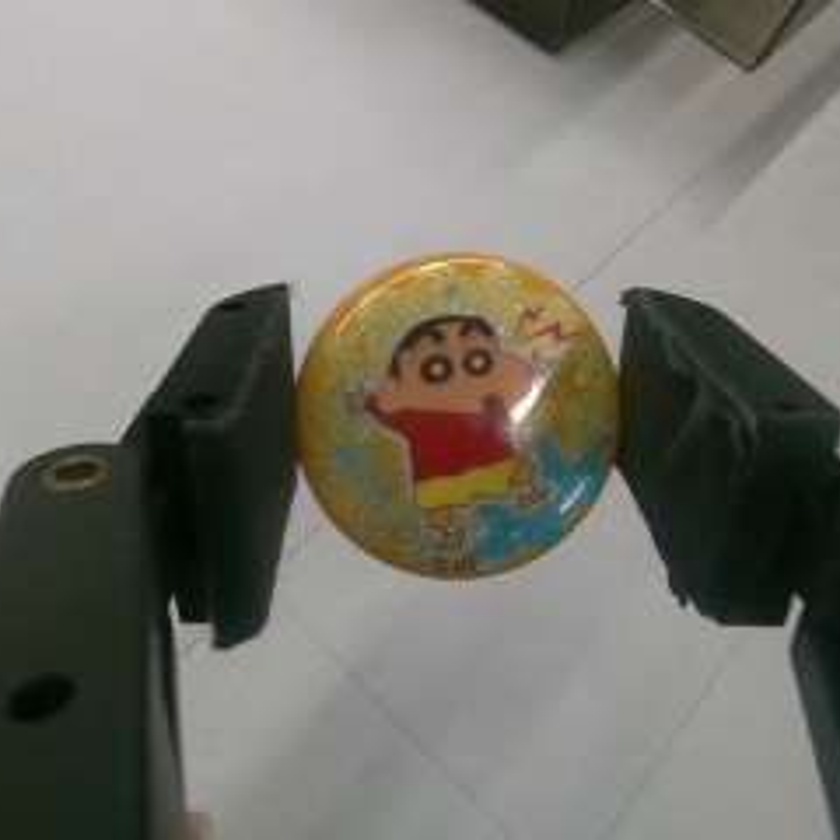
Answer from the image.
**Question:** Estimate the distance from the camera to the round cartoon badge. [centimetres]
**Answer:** Around 9.2 cm.

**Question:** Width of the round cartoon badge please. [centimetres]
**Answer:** Around 4.0 cm.

